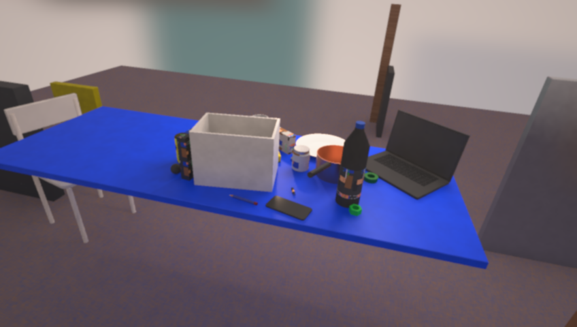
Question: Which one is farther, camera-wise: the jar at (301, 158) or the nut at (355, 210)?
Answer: jar

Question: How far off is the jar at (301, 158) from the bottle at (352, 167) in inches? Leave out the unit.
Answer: 11.8

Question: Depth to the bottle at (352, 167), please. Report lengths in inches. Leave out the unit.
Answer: 42.3

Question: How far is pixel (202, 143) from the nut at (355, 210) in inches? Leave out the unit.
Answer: 23.1

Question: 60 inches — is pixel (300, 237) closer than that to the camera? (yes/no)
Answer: no

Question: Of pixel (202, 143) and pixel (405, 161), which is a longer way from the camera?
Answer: pixel (405, 161)

